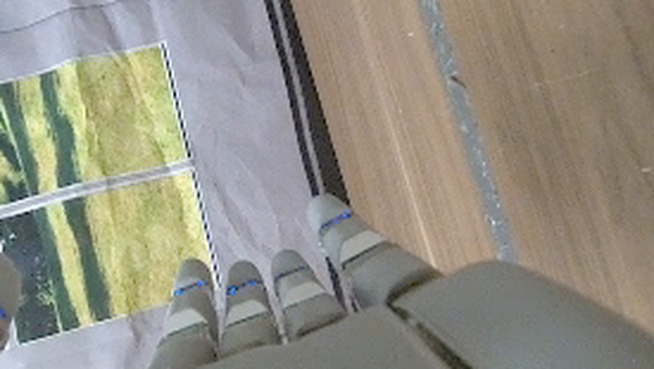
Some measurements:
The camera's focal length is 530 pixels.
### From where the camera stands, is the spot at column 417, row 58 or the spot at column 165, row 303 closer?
spot at column 417, row 58

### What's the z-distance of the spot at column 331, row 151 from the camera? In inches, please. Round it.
21

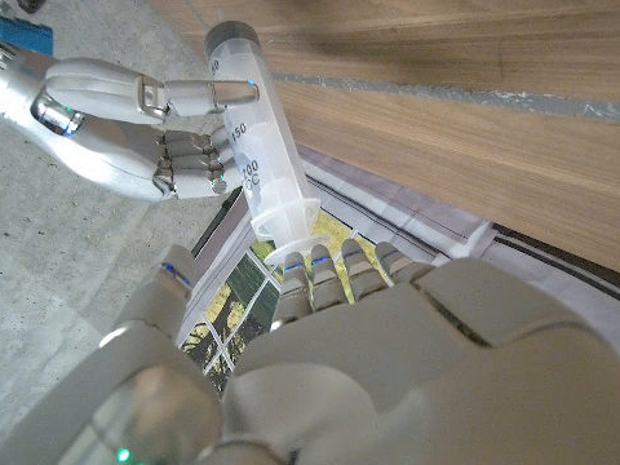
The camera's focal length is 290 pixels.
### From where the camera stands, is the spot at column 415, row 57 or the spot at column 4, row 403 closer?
spot at column 415, row 57

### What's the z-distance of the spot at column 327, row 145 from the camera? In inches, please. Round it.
27

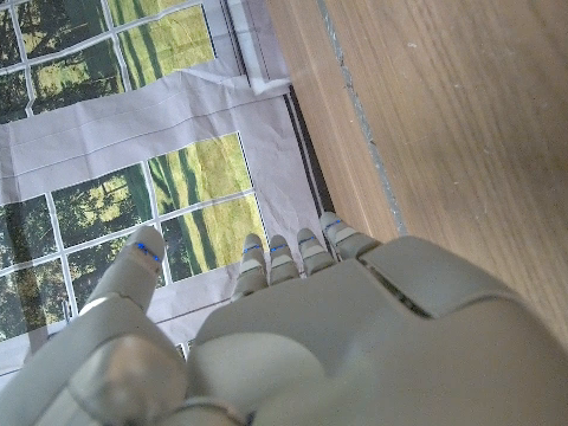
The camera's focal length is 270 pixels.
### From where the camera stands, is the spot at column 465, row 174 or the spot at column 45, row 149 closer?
spot at column 465, row 174

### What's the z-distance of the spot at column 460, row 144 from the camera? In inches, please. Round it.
6

